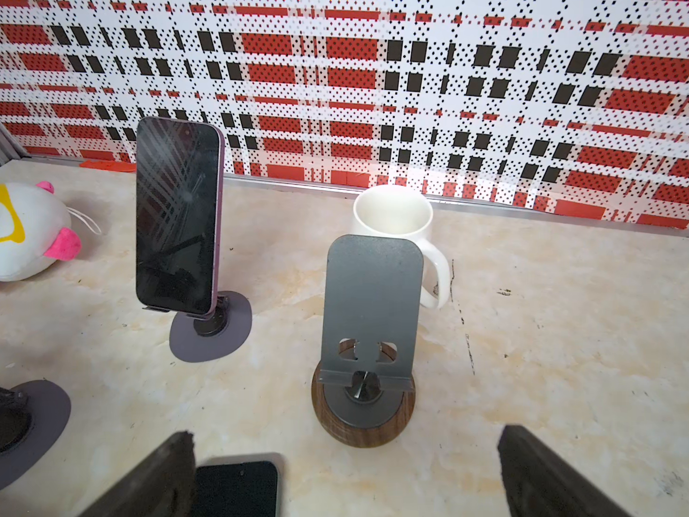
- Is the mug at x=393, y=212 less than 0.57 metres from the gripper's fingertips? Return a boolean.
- true
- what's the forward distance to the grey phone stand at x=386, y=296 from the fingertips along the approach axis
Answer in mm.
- About 131 millimetres.
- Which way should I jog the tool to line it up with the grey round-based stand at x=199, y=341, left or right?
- Left, as far as I can tell.
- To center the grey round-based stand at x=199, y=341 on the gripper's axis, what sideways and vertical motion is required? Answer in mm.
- It's 147 millimetres to the left and 112 millimetres down.
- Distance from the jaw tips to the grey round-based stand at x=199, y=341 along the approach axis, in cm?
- 20 centimetres or so.
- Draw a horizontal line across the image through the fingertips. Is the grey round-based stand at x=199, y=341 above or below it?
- In the image, the grey round-based stand at x=199, y=341 is above the fingertips.
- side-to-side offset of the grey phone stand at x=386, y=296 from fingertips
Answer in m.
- It's 0.03 metres to the right.
